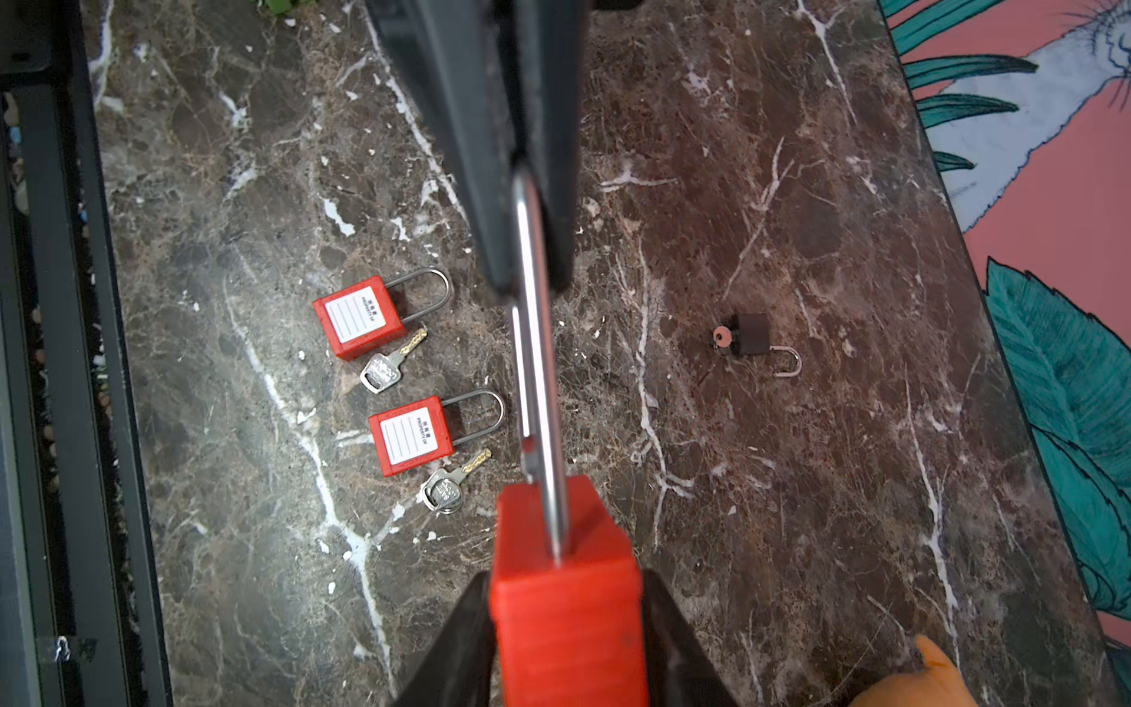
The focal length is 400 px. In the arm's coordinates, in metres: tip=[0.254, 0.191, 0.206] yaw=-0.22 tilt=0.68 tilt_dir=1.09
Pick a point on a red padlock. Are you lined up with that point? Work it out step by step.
Red padlock: pixel (566, 613)
Where the gripper would land if lowered straight down: (556, 591)
Gap right in the picture ≈ -0.004 m
Gap up in the picture ≈ 0.006 m, after correcting for the viewing angle (in raw pixels, the point is below the landing spot)
Picture right, in the arm's axes = (cos(yaw), sin(yaw)) = (cos(-0.22), sin(-0.22)) = (0.976, -0.218)
Picture up, in the arm's axes = (-sin(yaw), cos(yaw)) = (0.218, 0.976)
Move = gap right × picture right + gap up × picture up = -0.004 × (0.976, -0.218) + 0.006 × (0.218, 0.976) = (-0.003, 0.007) m
New position = tip + move = (0.254, 0.191) + (-0.003, 0.007) = (0.251, 0.198) m
Length of the move = √((-0.003)² + 0.007²) = 0.008 m
Lined up (within 0.02 m)? 0.008 < 0.02, so yes
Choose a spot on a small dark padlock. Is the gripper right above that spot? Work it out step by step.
Small dark padlock: pixel (752, 336)
Where the gripper would land if lowered straight down: (556, 591)
Gap right in the picture ≈ 0.202 m
Gap up in the picture ≈ 0.113 m
Picture right, in the arm's axes = (cos(yaw), sin(yaw)) = (cos(-0.22), sin(-0.22)) = (0.976, -0.218)
Picture up, in the arm's axes = (-sin(yaw), cos(yaw)) = (0.218, 0.976)
Move = gap right × picture right + gap up × picture up = 0.202 × (0.976, -0.218) + 0.113 × (0.218, 0.976) = (0.222, 0.066) m
New position = tip + move = (0.254, 0.191) + (0.222, 0.066) = (0.476, 0.257) m
Length of the move = √(0.222² + 0.066²) = 0.232 m
Lined up (within 0.02 m)? 0.232 ≥ 0.02, so no
